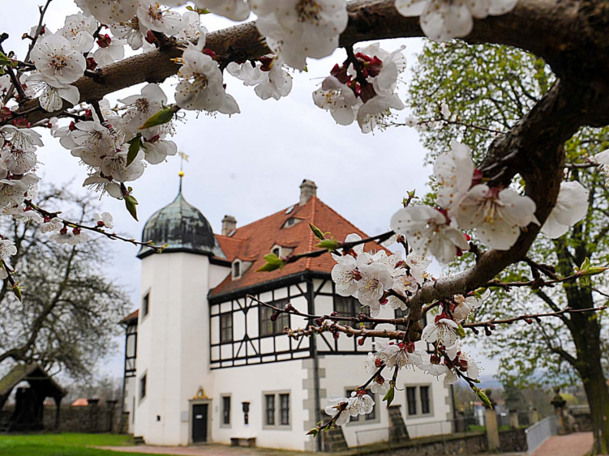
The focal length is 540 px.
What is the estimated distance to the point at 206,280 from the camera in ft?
57.6

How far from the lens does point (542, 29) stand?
2.82ft

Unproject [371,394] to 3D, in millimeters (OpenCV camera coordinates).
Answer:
(288, 713, 2288)

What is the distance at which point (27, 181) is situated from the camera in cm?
181

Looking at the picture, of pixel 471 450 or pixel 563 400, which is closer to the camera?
pixel 471 450

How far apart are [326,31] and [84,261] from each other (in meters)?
15.7

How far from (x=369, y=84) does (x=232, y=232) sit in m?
21.1

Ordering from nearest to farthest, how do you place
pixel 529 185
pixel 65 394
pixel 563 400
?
pixel 529 185
pixel 563 400
pixel 65 394

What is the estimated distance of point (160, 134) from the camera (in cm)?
137

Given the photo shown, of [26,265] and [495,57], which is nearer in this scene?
[495,57]

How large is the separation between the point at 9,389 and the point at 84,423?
4226mm

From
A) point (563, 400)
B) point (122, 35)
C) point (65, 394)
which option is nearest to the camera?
point (122, 35)

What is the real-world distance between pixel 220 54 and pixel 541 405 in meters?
32.8

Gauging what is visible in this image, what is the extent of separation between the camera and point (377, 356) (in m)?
1.92

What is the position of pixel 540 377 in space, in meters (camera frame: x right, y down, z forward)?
(5.57, 3.54, 12.39)

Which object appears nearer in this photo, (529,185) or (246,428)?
(529,185)

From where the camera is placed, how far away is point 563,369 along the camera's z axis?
13555mm

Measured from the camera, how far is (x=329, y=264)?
15189mm

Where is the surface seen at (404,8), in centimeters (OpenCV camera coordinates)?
(15, -32, 78)

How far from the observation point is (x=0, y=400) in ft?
72.2

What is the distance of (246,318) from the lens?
15648 mm

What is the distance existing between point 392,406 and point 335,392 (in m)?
1.64

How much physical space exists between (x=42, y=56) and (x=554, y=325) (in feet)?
42.5
